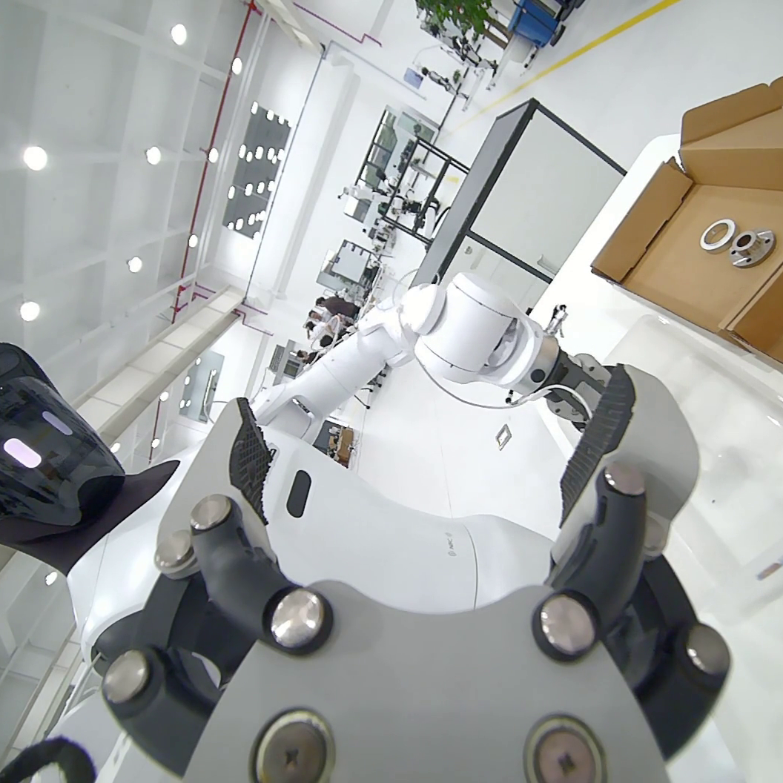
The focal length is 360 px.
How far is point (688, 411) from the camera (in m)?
0.451
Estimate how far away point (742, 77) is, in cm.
138.9
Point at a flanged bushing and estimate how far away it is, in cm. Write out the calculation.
Position in the image: (751, 246)
Endpoints: (730, 250), (773, 247)
Size in pixels = √((773 − 730)² + (250 − 247)²) = 43 px
Physical size ≈ 4.9 cm
Distance = focal length × physical size / size in pixels = 360 × 4.9 / 43 = 41.0 cm
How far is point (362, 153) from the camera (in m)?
5.218
